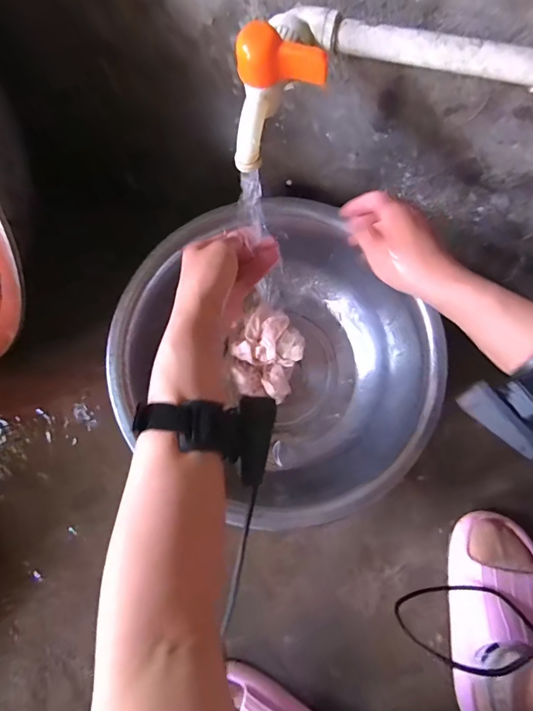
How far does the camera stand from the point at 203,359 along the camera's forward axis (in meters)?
0.295

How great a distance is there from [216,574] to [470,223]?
0.478 m

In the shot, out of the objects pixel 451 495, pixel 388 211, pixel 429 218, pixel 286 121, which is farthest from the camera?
pixel 451 495

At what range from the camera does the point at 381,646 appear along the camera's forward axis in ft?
1.646

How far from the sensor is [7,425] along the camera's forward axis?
1.953 feet

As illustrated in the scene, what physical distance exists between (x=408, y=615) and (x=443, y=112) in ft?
1.945

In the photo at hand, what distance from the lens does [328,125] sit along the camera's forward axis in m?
0.419

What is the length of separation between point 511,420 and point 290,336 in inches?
12.42

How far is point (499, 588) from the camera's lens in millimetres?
460

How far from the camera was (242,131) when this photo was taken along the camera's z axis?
283mm

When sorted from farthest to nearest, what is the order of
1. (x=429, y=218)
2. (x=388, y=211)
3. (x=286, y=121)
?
(x=429, y=218) → (x=286, y=121) → (x=388, y=211)

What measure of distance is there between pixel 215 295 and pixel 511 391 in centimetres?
24.5

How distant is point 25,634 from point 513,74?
0.811 metres

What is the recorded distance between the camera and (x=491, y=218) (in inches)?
18.32

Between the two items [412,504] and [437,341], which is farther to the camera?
[412,504]

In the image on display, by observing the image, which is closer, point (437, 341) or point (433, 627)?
point (437, 341)

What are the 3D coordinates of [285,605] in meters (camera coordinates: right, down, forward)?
(0.026, 0.341, 0.527)

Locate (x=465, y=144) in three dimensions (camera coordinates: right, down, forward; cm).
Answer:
(19.6, -20.8, 38.1)

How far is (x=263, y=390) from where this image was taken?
1.801 ft

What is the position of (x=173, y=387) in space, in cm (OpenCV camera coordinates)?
(-6.7, 2.3, 28.2)

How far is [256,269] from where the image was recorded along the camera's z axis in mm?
401

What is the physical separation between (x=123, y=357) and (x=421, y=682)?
0.552 meters
